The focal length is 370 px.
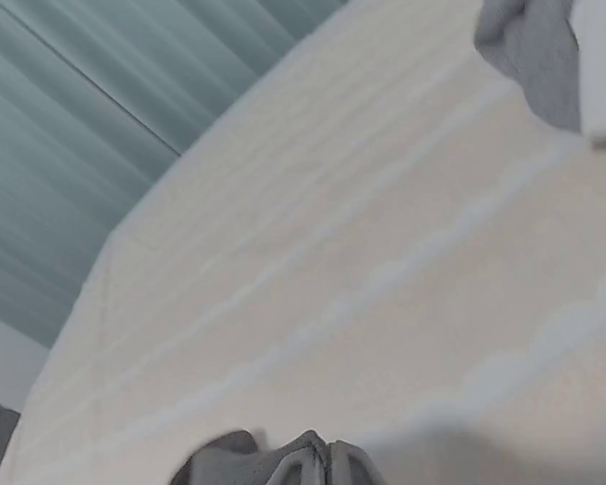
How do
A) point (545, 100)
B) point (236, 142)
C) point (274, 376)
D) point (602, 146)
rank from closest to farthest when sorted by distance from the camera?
point (602, 146)
point (545, 100)
point (274, 376)
point (236, 142)

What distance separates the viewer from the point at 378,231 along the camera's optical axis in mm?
214

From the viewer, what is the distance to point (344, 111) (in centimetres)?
37.0

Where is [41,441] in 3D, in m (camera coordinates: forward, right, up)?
(0.475, -0.418, -0.311)

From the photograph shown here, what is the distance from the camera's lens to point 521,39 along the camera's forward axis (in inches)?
7.08

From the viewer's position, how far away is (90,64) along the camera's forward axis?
1.163 meters

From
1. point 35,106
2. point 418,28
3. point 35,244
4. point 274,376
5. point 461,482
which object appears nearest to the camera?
point 461,482

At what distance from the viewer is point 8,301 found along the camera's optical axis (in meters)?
1.827

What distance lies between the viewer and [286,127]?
482 millimetres

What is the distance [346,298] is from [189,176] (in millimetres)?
666

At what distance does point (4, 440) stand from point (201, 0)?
2.284 meters

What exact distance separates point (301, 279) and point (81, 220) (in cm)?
164.6

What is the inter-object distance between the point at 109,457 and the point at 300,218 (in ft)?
0.889

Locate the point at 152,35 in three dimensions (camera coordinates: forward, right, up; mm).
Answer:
(1128, -512, 698)

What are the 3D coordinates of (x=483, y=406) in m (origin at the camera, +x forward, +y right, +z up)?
(0.114, 0.062, -0.056)

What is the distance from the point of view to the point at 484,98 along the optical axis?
0.714ft

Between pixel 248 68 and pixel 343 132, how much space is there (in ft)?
3.369

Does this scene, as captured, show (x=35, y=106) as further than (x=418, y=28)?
Yes

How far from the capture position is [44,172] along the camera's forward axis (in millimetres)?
1391

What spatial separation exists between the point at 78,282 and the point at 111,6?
4.404ft

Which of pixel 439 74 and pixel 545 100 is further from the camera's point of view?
pixel 439 74

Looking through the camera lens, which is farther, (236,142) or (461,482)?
(236,142)

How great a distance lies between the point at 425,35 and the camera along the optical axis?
35.3 cm
